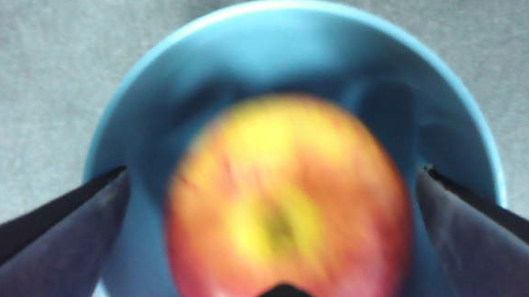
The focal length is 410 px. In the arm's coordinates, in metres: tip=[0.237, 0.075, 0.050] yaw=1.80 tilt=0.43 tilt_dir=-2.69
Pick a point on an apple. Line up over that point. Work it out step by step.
Apple: at (288, 208)
Going straight down, the gripper lands at: (278, 177)
Gap right in the picture ≈ 0.005 m
Gap up in the picture ≈ -0.004 m
Picture right, in the arm's axes = (cos(yaw), sin(yaw)) = (cos(1.80), sin(1.80)) = (-0.227, 0.974)
Picture up, in the arm's axes = (-sin(yaw), cos(yaw)) = (-0.974, -0.227)
Move = gap right × picture right + gap up × picture up = 0.005 × (-0.227, 0.974) + (-0.004) × (-0.974, -0.227) = (0.003, 0.006) m
Target = tip + move = (0.237, 0.075) + (0.003, 0.006) = (0.240, 0.081) m
Length of the move = √(0.003² + 0.006²) = 0.007 m
Lined up before the move (within 0.02 m)? 0.007 < 0.02, so yes
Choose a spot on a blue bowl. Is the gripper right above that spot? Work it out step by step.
Blue bowl: at (280, 40)
Going straight down, the gripper lands at: (278, 177)
Gap right in the picture ≈ -0.001 m
Gap up in the picture ≈ 0.045 m
Picture right, in the arm's axes = (cos(yaw), sin(yaw)) = (cos(1.80), sin(1.80)) = (-0.227, 0.974)
Picture up, in the arm's axes = (-sin(yaw), cos(yaw)) = (-0.974, -0.227)
Move = gap right × picture right + gap up × picture up = -0.001 × (-0.227, 0.974) + 0.045 × (-0.974, -0.227) = (-0.044, -0.011) m
Target = tip + move = (0.237, 0.075) + (-0.044, -0.011) = (0.193, 0.064) m
Length of the move = √((-0.044)² + (-0.011)²) = 0.045 m
Lined up (within 0.02 m)? 0.045 ≥ 0.02, so no
